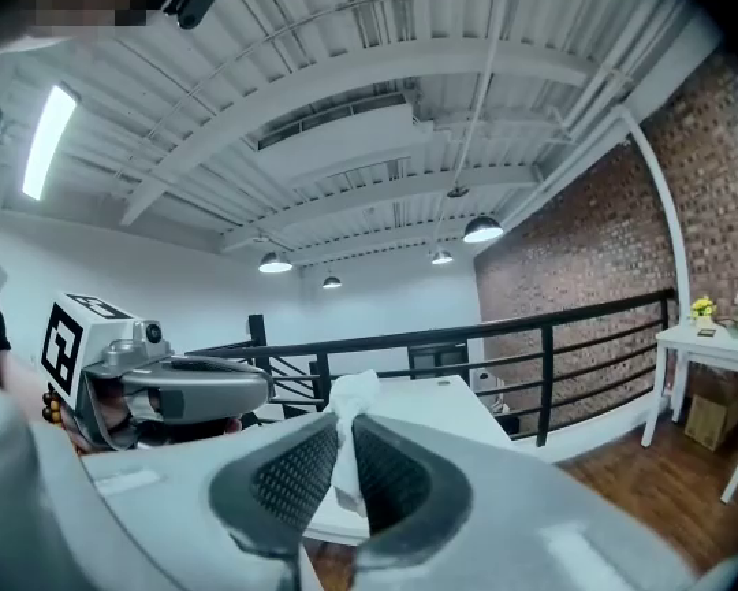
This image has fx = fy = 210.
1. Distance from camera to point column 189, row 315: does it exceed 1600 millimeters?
yes
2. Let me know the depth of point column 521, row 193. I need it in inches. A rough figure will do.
Roughly 129 inches.
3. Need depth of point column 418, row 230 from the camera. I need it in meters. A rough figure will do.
About 4.70 meters.
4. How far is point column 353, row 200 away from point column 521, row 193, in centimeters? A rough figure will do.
Close to 312 centimeters.
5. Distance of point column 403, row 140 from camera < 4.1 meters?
yes
